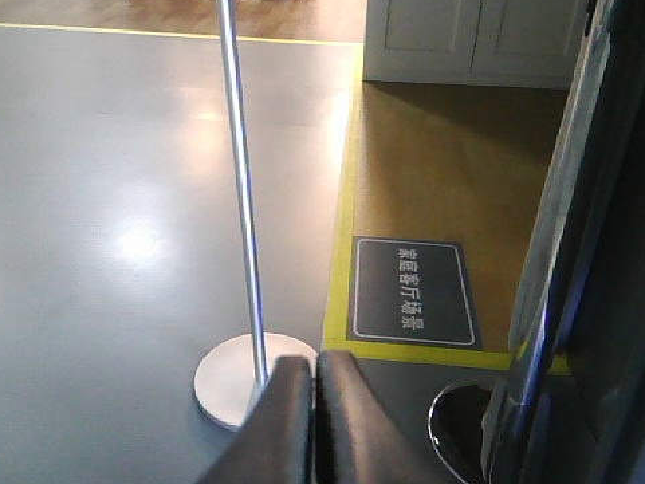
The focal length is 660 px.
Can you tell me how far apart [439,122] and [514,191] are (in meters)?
0.552

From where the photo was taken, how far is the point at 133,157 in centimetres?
222.4

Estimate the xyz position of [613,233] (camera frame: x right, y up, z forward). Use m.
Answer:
(0.511, 0.014, 1.177)

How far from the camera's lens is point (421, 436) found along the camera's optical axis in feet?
4.128

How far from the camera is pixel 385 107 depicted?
102.42 inches

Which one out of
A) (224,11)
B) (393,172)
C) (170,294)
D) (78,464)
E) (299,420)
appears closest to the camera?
(299,420)

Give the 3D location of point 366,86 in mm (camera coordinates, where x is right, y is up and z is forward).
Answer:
(188, 662, 2806)

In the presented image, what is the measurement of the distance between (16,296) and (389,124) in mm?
1444

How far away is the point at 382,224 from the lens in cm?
188.0

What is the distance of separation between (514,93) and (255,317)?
1.900 metres

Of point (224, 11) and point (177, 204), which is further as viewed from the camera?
point (177, 204)

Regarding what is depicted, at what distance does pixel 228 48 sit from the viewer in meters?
0.965

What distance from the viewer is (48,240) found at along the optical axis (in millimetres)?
1794

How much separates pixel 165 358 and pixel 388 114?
1.477 m

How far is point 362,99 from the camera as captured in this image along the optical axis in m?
2.672

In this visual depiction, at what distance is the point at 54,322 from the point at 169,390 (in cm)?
36.9

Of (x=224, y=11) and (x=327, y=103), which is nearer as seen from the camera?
(x=224, y=11)

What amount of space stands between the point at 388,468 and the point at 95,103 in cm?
277.0

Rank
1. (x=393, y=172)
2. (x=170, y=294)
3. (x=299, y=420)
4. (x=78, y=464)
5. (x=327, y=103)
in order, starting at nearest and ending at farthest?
(x=299, y=420) → (x=78, y=464) → (x=170, y=294) → (x=393, y=172) → (x=327, y=103)

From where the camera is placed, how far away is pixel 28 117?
2511mm

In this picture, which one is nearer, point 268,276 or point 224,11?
point 224,11

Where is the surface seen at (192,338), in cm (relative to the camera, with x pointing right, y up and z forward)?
(-28.8, -21.4, 146.5)

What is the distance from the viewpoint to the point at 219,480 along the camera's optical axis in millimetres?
78
